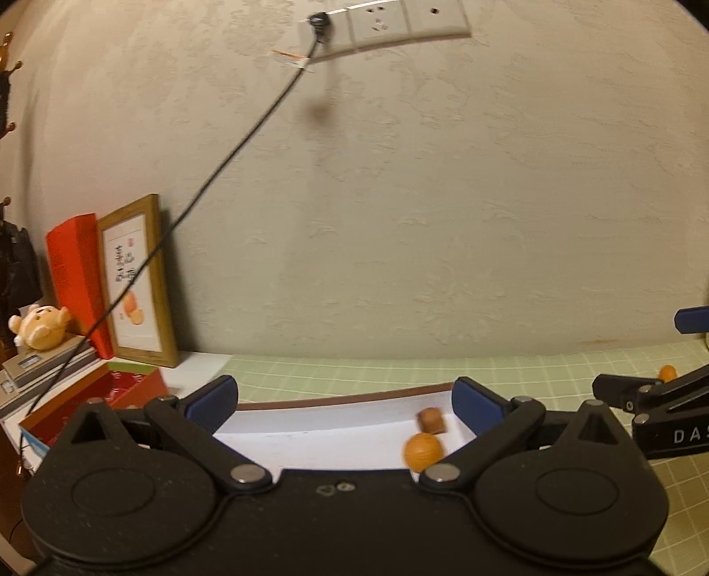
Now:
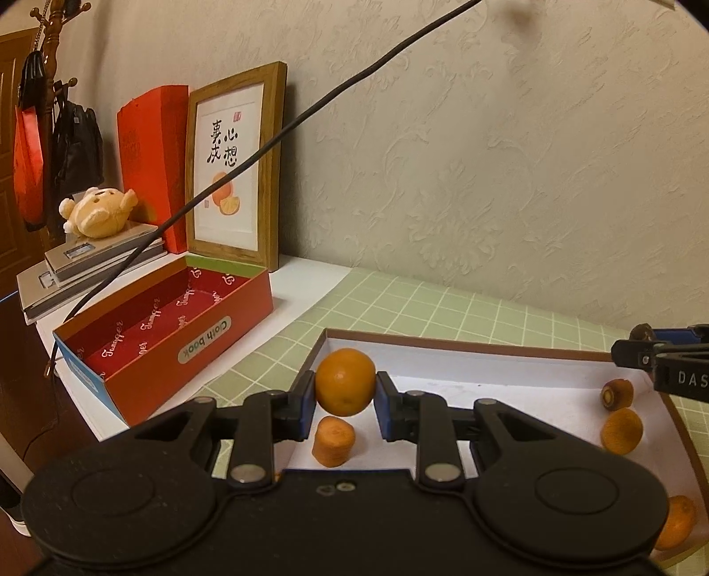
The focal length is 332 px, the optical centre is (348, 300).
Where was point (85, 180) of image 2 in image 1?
[27, 294]
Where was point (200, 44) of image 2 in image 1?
[101, 173]
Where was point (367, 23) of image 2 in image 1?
[209, 149]
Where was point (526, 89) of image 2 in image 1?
[330, 178]
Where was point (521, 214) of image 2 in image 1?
[348, 285]
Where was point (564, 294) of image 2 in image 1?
[407, 341]
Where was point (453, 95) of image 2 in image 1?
[277, 199]
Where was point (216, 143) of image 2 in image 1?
[120, 265]
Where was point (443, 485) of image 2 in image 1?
on the gripper
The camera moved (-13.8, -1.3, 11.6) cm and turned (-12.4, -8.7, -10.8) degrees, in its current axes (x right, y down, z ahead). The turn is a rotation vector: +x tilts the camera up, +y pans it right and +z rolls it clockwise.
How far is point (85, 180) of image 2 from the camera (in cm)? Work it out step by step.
Match in image 1: (27, 294)
Lens distortion: too large to triangulate
Depth ~ 75.7 cm
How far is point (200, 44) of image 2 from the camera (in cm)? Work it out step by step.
Match in image 1: (101, 173)
Lens distortion: too large to triangulate
Depth ~ 50.3 cm
